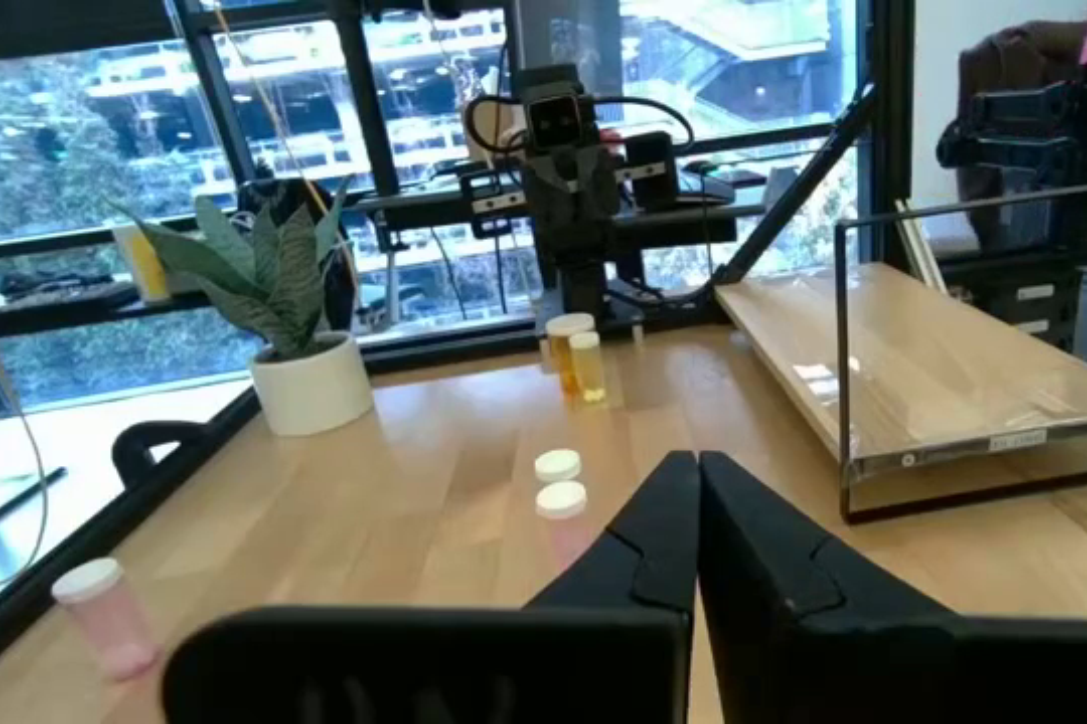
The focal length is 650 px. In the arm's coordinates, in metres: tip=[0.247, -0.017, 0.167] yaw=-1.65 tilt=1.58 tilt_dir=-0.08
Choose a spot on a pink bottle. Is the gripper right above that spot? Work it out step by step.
Pink bottle: at (93, 592)
Spot straight below the gripper: below the image
Offset right in the image ≈ -0.299 m
Offset up in the image ≈ 0.167 m
Image right, in the arm's axes = (cos(yaw), sin(yaw)) = (cos(-1.65), sin(-1.65)) = (-0.079, -0.997)
Image up, in the arm's axes = (-sin(yaw), cos(yaw)) = (0.997, -0.079)
Move = offset right · image right + offset up · image up = -0.299 · (-0.079, -0.997) + 0.167 · (0.997, -0.079) = (0.190, 0.285) m
Target = tip + move = (0.247, -0.017) + (0.190, 0.285) = (0.437, 0.268) m
Length of the move = √(0.190² + 0.285²) = 0.343 m
Lined up (within 0.02 m)? 0.343 ≥ 0.02, so no
